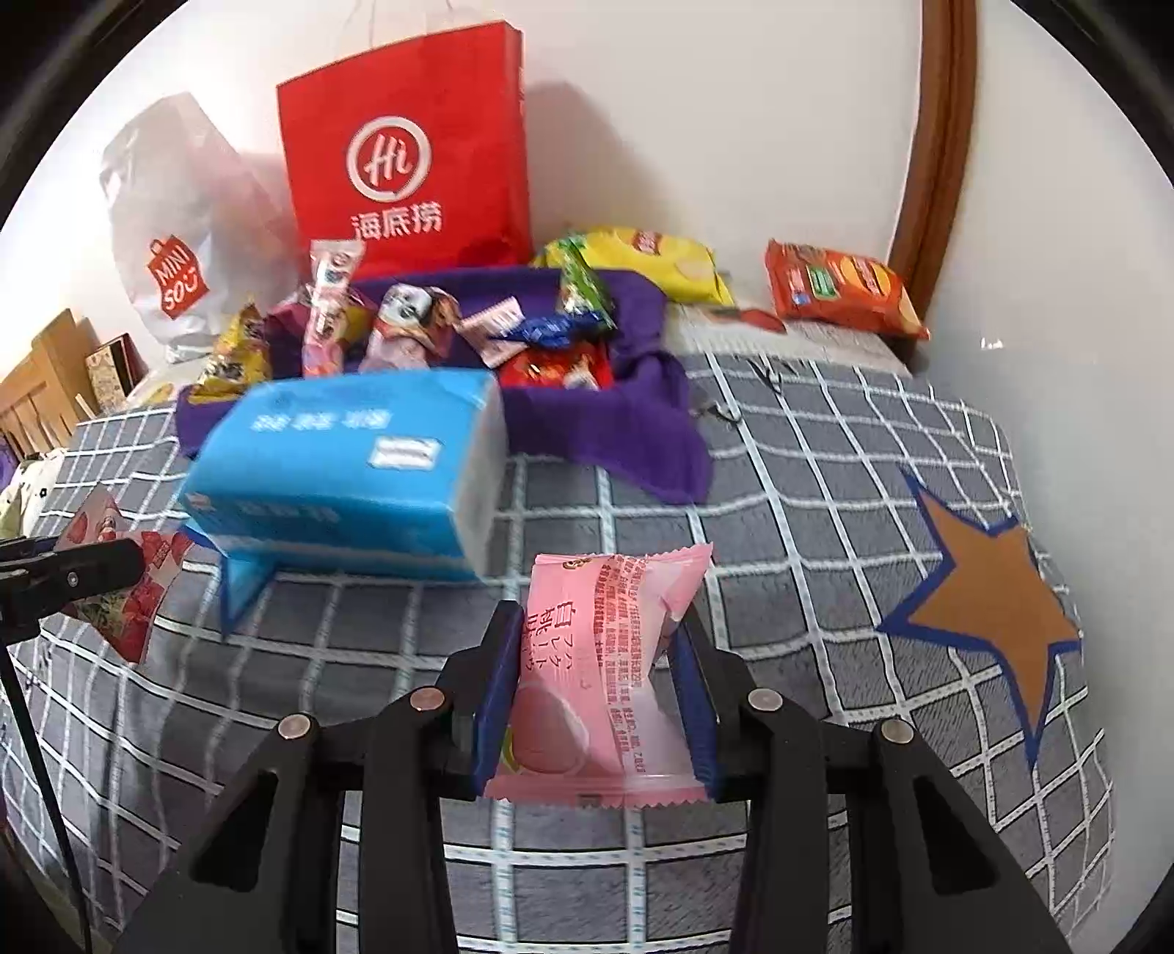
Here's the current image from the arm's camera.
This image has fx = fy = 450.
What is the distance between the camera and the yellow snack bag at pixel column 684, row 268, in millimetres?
Close to 379 mm.
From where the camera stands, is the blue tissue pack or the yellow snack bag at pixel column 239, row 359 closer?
The blue tissue pack, it seems.
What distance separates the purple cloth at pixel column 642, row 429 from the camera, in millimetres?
I'd say 222 mm.
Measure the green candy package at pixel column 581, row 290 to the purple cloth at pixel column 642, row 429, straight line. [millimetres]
~137 mm
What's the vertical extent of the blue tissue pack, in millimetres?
It's 62 mm tall.
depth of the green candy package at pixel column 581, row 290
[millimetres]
Somewhere near 294 mm.
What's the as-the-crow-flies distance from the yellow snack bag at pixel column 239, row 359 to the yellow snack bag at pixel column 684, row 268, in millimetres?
Just about 384 mm.
